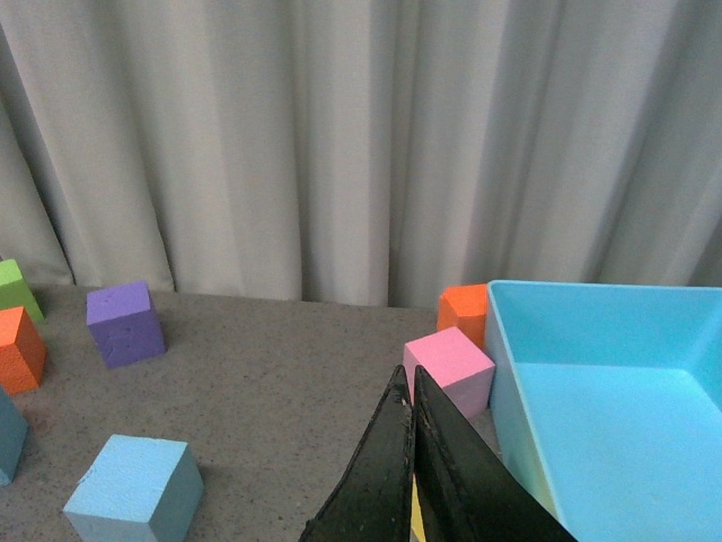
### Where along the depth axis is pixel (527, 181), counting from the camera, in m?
It's about 0.555 meters away.

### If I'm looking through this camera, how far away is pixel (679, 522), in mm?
Roughly 338 millimeters from the viewpoint.

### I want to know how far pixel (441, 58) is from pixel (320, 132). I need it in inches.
roughly 5.7 inches

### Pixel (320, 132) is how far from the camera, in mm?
Pixel (320, 132) sits about 488 millimeters away.

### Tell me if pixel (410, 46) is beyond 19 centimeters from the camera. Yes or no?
yes

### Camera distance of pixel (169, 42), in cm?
About 43.2 centimeters.

